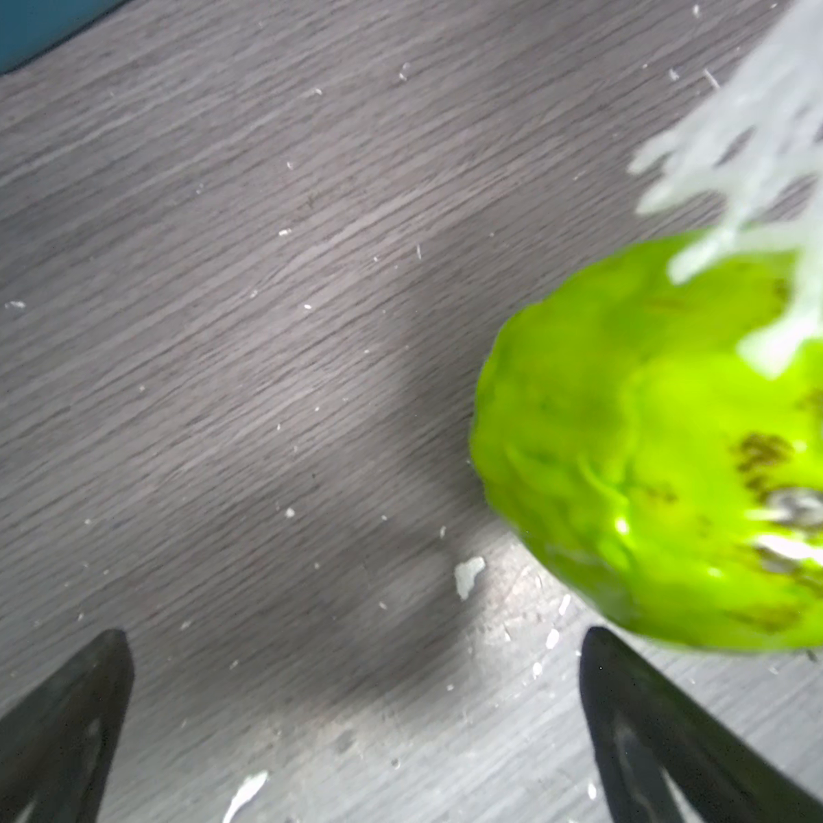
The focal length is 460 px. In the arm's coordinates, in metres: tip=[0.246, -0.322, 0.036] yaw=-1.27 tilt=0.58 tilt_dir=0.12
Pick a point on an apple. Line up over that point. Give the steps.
Apple: at (673, 457)
Spot straight below the gripper: (336, 620)
Error right in the picture ≈ 0.037 m
Error up in the picture ≈ 0.039 m
Picture right, in the arm's axes = (cos(yaw), sin(yaw)) = (cos(-1.27), sin(-1.27)) = (0.296, -0.955)
Picture up, in the arm's axes = (-sin(yaw), cos(yaw)) = (0.955, 0.296)
Move = error right * picture right + error up * picture up = 0.037 * (0.296, -0.955) + 0.039 * (0.955, 0.296) = (0.048, -0.024) m
Goal = tip + move = (0.246, -0.322) + (0.048, -0.024) = (0.294, -0.346) m
Length of the move = sqrt(0.048^2 + (-0.024)^2) = 0.054 m
Lined up before the move (within 0.02 m)? 0.054 >= 0.02, so no
